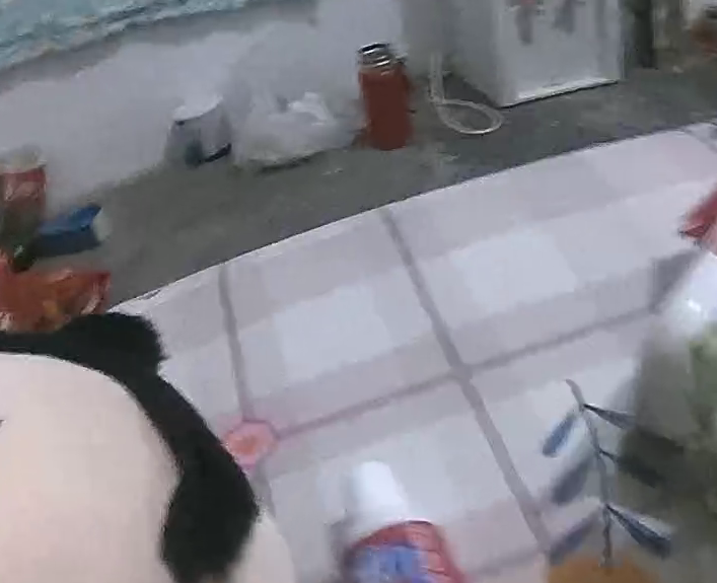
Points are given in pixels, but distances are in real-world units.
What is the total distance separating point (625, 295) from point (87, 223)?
1.222 meters

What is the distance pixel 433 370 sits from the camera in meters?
0.245

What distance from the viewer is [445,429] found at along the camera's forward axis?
0.225 m

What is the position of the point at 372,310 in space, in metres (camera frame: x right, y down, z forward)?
(0.005, 0.007, 0.275)

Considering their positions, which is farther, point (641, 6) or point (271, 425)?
point (641, 6)

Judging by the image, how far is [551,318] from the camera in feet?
0.824

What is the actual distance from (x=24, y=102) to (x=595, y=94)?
1096mm

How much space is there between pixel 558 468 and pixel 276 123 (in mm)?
1244

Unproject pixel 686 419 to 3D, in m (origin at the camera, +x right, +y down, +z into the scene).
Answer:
(0.081, 0.031, 0.174)

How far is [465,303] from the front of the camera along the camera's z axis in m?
0.267

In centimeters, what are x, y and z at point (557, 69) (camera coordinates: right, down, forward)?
(34.9, -42.5, 133.9)

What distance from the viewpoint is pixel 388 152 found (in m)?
1.325

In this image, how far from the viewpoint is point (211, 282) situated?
313mm

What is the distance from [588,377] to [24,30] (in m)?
1.381

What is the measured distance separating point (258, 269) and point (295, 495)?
0.117 metres

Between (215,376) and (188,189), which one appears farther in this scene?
(188,189)

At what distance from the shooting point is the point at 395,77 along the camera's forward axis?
131.9cm

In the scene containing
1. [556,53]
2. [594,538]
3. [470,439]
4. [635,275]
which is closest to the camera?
[594,538]

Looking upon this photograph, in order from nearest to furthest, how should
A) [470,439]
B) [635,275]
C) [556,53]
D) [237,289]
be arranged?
[470,439] < [635,275] < [237,289] < [556,53]

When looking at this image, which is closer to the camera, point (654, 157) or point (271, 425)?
point (271, 425)

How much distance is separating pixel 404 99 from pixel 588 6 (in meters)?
0.377

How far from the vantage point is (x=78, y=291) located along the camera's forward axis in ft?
3.700

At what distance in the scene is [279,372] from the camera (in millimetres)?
261
